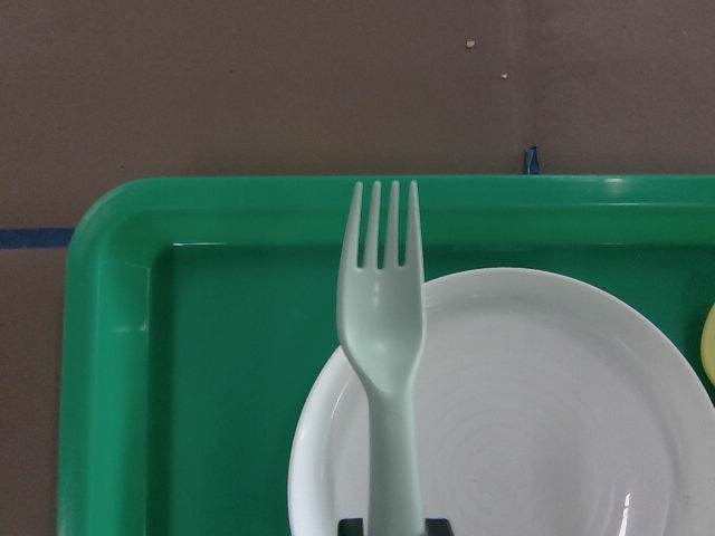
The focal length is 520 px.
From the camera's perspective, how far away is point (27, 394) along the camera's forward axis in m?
0.250

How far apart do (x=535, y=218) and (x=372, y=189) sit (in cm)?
8.1

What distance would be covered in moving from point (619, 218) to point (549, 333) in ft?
0.200

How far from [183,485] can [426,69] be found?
237 millimetres

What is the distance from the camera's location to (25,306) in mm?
254

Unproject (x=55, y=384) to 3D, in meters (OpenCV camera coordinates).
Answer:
(-0.146, 0.055, 0.250)

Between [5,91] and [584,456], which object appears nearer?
[584,456]

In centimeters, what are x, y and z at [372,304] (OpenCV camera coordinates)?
(0.5, 1.0, 15.6)

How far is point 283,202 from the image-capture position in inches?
8.92

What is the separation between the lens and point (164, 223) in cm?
23.6

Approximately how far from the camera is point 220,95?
264 mm

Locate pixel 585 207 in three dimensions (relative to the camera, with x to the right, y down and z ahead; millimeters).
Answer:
(100, -28, 227)

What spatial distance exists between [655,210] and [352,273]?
152 millimetres

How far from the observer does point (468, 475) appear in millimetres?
237

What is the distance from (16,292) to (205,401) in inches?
4.29

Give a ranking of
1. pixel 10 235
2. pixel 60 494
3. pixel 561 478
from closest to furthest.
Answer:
1. pixel 60 494
2. pixel 561 478
3. pixel 10 235

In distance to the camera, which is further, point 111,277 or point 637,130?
point 637,130

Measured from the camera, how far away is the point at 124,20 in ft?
0.879

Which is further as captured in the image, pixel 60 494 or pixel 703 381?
pixel 703 381

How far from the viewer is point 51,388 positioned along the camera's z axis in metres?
0.250

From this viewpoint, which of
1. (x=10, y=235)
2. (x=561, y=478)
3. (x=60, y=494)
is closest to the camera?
(x=60, y=494)

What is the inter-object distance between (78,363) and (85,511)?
2.41 inches

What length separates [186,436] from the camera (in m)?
0.245
